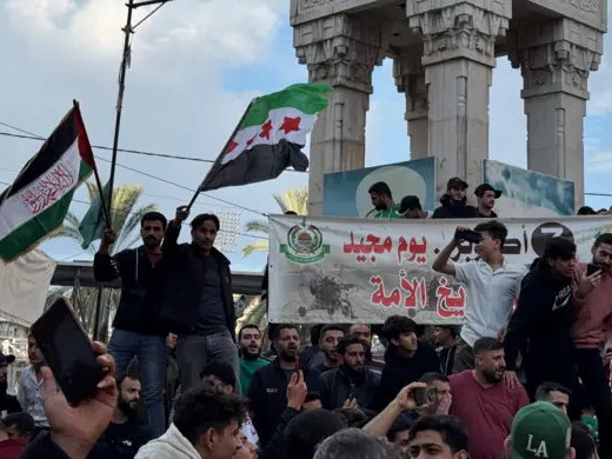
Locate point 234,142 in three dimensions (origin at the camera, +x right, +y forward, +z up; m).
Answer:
(-0.72, 11.91, 0.88)

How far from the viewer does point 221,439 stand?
5524 mm

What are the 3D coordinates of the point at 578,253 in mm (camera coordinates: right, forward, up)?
(2990, 12847, -265)

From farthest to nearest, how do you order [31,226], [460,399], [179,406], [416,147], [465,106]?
[416,147]
[465,106]
[31,226]
[460,399]
[179,406]

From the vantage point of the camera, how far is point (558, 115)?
20019mm

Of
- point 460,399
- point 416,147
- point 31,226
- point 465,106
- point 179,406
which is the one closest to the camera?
point 179,406

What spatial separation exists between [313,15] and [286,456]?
14.7m

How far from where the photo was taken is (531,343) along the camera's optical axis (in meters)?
9.64

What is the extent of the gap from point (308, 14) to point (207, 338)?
434 inches

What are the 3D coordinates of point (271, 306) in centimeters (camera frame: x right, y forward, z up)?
(-40, 1340, -88)

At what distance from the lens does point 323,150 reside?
66.1 ft

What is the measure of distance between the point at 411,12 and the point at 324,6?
201 centimetres

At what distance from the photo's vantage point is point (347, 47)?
19.9m

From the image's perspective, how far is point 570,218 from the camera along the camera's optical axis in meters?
13.0

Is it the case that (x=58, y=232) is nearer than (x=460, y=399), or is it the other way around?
(x=460, y=399)

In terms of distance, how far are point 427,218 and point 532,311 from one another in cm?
445

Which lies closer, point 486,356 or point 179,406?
point 179,406

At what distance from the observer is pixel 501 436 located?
8538 millimetres

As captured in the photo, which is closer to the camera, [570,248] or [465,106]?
[570,248]

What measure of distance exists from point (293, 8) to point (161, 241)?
35.6ft

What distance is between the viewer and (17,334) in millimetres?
66429

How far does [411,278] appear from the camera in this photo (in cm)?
1350

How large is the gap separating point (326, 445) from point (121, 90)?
10360mm
